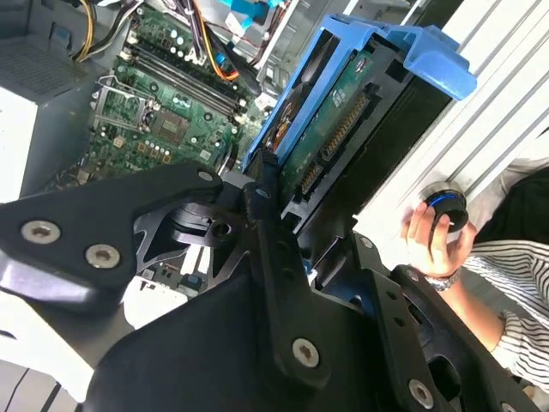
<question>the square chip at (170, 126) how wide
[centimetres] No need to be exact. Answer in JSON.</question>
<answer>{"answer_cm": 4}</answer>
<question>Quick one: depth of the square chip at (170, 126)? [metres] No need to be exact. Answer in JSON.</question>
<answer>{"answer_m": 0.45}</answer>
